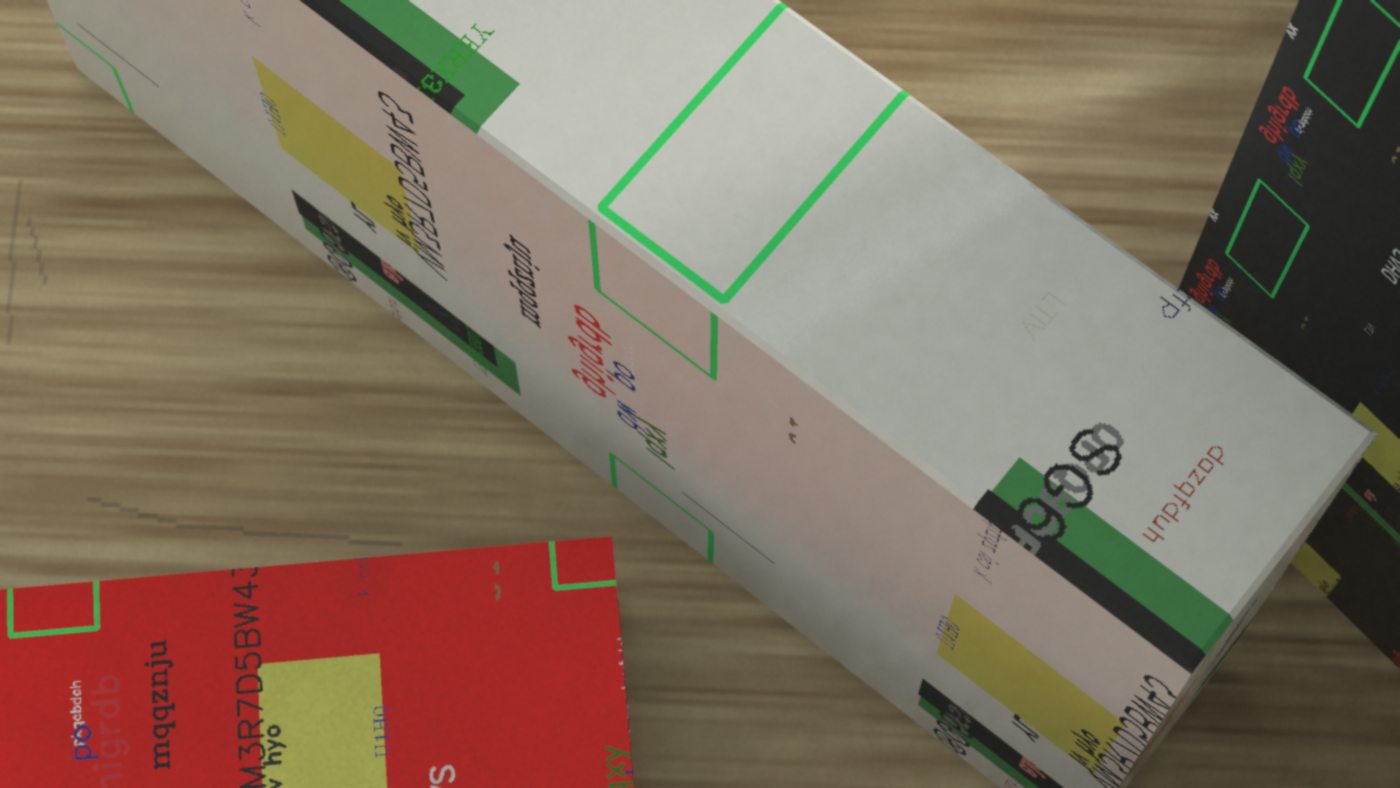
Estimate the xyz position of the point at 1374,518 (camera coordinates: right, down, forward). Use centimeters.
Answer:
(9.0, 1.7, 38.7)

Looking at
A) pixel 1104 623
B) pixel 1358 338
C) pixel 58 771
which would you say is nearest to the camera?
pixel 1104 623

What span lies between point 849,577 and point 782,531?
0.01m

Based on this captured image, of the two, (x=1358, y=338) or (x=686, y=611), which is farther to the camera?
(x=686, y=611)

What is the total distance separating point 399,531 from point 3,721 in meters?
0.07

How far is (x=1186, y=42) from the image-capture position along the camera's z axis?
1.479 feet

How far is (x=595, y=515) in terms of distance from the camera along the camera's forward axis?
1.394ft

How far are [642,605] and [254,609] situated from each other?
0.06 metres

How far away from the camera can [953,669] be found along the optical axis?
1.240 ft

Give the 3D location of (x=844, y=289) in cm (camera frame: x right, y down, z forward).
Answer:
(1.6, -1.2, 32.9)

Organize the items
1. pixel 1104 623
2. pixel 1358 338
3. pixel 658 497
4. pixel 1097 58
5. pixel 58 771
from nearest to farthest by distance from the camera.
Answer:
1. pixel 1104 623
2. pixel 1358 338
3. pixel 58 771
4. pixel 658 497
5. pixel 1097 58

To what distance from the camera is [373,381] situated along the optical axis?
17.00 inches

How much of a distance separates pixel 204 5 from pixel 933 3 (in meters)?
0.13

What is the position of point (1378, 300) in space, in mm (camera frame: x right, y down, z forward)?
(80, -11, 342)

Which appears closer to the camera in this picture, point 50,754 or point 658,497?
point 50,754

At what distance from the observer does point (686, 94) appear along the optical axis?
33.7cm

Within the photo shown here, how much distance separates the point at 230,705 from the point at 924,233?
0.12m

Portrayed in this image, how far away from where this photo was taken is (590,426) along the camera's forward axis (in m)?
0.41

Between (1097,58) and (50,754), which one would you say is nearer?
(50,754)

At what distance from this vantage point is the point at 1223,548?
318mm

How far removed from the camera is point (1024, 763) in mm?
391

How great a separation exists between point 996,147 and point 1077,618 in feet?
0.44

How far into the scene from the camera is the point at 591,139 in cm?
33.5
